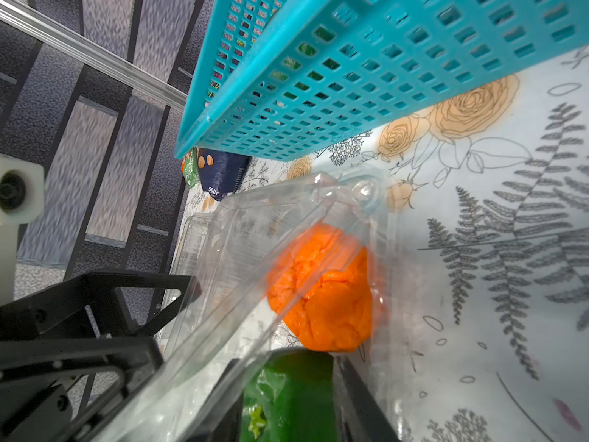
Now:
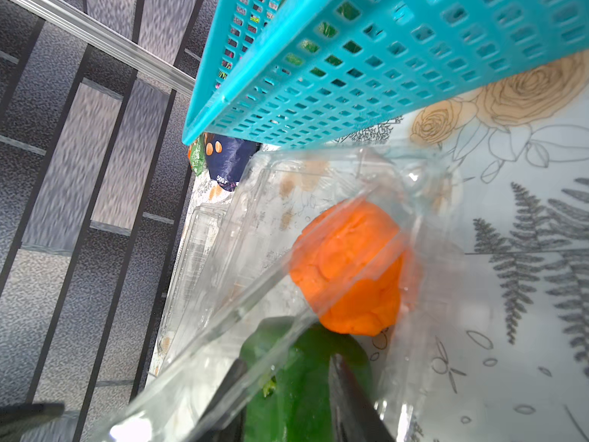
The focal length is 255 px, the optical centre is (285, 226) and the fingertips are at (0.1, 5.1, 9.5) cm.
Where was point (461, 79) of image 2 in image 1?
[412, 100]
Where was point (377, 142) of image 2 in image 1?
[351, 153]
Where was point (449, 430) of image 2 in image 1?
[411, 405]
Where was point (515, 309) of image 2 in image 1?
[459, 294]
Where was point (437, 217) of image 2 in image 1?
[399, 220]
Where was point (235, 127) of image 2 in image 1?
[222, 142]
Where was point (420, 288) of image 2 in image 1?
[385, 284]
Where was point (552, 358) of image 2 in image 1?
[487, 333]
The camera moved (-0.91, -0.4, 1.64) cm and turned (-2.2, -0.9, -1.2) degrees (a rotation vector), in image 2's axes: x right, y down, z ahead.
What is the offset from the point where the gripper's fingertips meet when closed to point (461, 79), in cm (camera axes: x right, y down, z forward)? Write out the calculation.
Match in image 1: (412, 100)
Lens distortion: small
Without the rotation = (412, 100) rotated by (2.2, 0.9, 1.2) degrees = (422, 89)
Shift in x = 422 - 461 = -39 px
Pixels from centre = 422 - 285 = 137 px
Depth = (focal length · move right - pixels from centre · move ahead) / shift = (255 · (-0.91) - 137 · 1.64) / (-39) = (-232.05 - 224.68) / (-39) = -456.73 / (-39) = 11.7 cm
Right of the camera ≈ 8.1 cm
Down from the camera ≈ -6.3 cm
From the fingertips = (right, down, depth) - fingertips = (8.1, -6.3, 11.7) - (0.1, 5.1, 9.5) = (8.0, -11.4, 2.2) cm
Between the fingers? no
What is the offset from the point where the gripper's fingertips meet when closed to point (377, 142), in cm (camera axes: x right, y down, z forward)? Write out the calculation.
Match in image 1: (351, 153)
Lens distortion: small
Without the rotation = (351, 153) rotated by (2.2, 0.9, 1.2) degrees = (358, 143)
Shift in x = 358 - 377 = -19 px
Pixels from centre = 358 - 285 = 73 px
Depth = (focal length · move right - pixels from centre · move ahead) / shift = (255 · (-0.91) - 73 · 1.64) / (-19) = (-232.05 - 119.72) / (-19) = -351.77 / (-19) = 18.5 cm
Right of the camera ≈ 6.7 cm
Down from the camera ≈ -5.7 cm
From the fingertips = (right, down, depth) - fingertips = (6.7, -5.7, 18.5) - (0.1, 5.1, 9.5) = (6.6, -10.8, 9.0) cm
Between the fingers? no
